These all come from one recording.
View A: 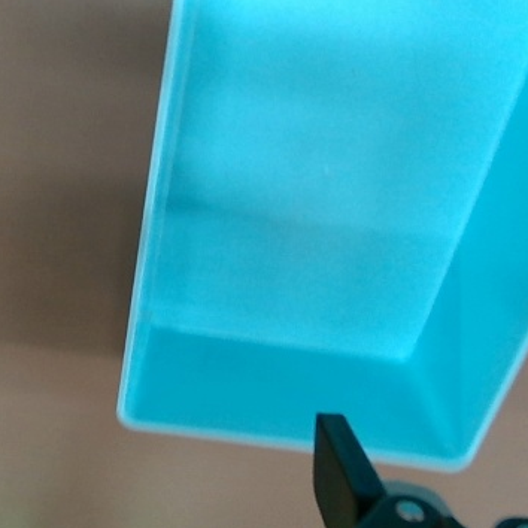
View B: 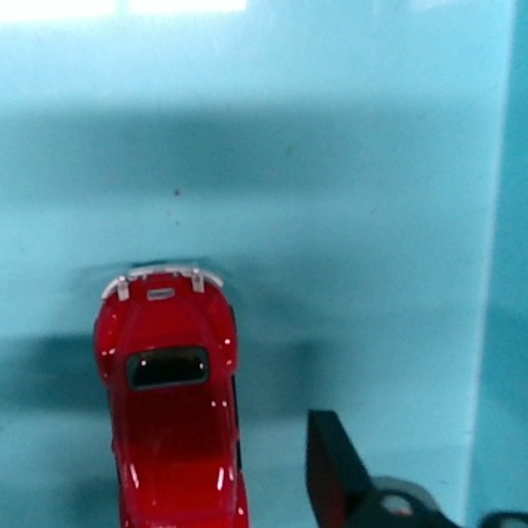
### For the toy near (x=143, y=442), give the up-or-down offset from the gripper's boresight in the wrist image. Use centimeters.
0.7 centimetres down

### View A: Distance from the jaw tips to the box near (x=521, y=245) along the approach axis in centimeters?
19.4 centimetres

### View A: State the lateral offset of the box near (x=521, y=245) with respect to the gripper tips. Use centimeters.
21.9 centimetres to the right

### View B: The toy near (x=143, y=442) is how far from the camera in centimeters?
16.9 centimetres

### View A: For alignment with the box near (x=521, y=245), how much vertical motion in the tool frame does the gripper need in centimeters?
2.0 centimetres up

